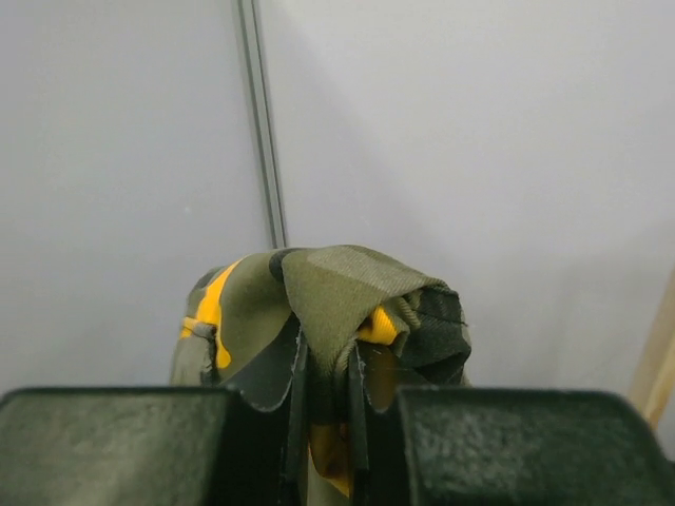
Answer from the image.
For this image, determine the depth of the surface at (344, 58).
62.6 centimetres

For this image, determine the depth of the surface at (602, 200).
62.2 centimetres

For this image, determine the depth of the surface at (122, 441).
3.1 centimetres

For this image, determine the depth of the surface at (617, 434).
3.2 centimetres

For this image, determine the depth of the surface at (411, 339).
11.0 centimetres

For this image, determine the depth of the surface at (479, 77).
58.4 centimetres

